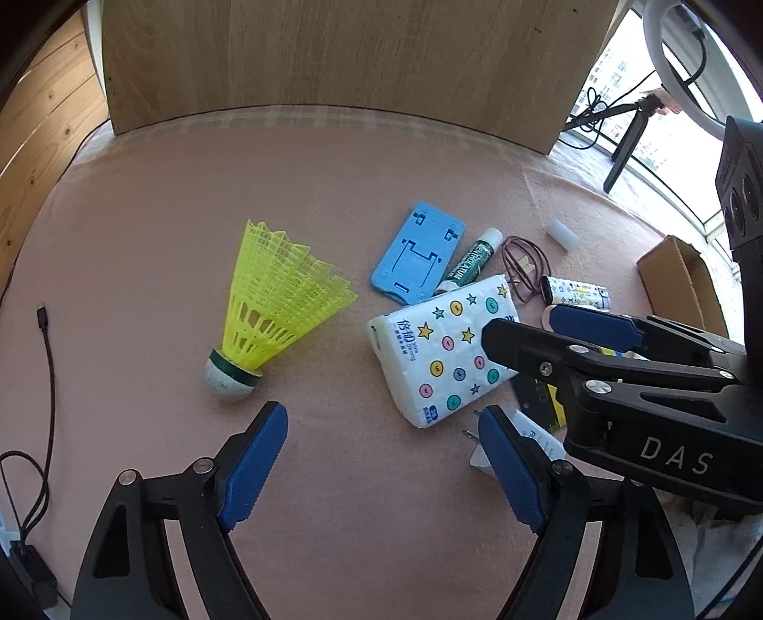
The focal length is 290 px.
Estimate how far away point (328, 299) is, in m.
0.13
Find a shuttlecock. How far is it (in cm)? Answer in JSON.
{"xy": [284, 291], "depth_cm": 11.6}
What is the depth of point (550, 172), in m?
0.28
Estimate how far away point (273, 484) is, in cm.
12.3
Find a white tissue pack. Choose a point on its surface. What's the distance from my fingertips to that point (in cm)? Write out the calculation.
Where the fingertips would meet: at (382, 402), depth: about 13.1 cm
White tissue pack: at (435, 365), depth: about 12.7 cm
Forward = object depth - fingertip depth = 12.7 - 13.1 = -0.4 cm
Right of the fingertips: about 2.3 cm
Down from the fingertips: about -1.7 cm
Total distance = sqrt(forward^2 + right^2 + down^2) = sqrt((-0.4)^2 + 2.3^2 + (-1.7)^2) = 2.9 cm
